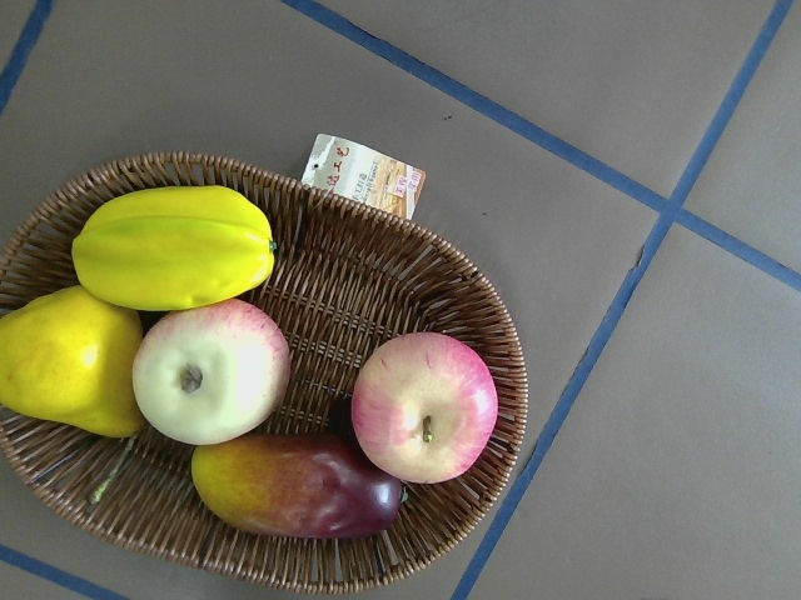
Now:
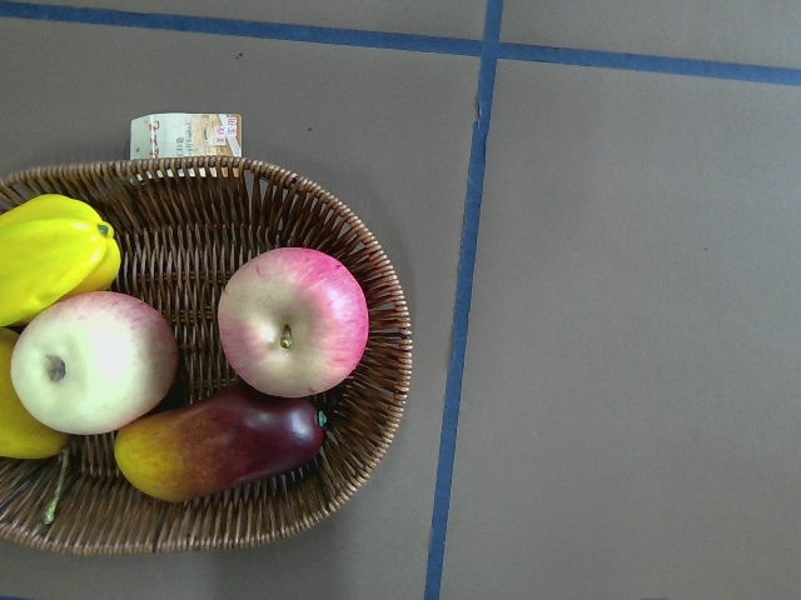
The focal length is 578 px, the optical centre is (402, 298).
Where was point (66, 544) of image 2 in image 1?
[109, 531]
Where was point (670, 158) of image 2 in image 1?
[775, 366]
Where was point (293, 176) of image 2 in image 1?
[473, 270]
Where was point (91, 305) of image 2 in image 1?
[244, 325]
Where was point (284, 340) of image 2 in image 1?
[428, 434]
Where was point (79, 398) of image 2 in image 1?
[206, 416]
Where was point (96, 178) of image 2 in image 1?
[284, 193]
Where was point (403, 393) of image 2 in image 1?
[490, 501]
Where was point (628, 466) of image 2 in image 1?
out of view
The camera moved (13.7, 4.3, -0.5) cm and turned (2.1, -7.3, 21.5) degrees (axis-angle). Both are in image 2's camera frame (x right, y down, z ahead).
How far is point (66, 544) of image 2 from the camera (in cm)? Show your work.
Same point in image 1: (109, 531)
Lens distortion: small
Without the rotation = (109, 531) rotated by (-2.1, 7.3, -21.5) degrees = (295, 621)
Disparity in x = 295 - 66 = 229 px
Pixels from centre = 295 - 402 = -107 px
Depth = (focal length * move right - pixels from centre * move ahead) / disparity = (578 * 13.7 - (-107) * (-0.5)) / 229 = (7918.6 - 53.5) / 229 = 7865.1 / 229 = 34.3 cm
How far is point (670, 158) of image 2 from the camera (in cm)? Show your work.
Same point in image 1: (775, 366)
Lens distortion: small
Without the rotation = (775, 366) rotated by (-2.1, 7.3, -21.5) degrees = (891, 224)
Disparity in x = 891 - 670 = 221 px
Pixels from centre = 891 - 402 = 489 px
Depth = (focal length * move right - pixels from centre * move ahead) / disparity = (578 * 13.7 - 489 * (-0.5)) / 221 = (7918.6 - (-244.5)) / 221 = 8163.1 / 221 = 36.9 cm
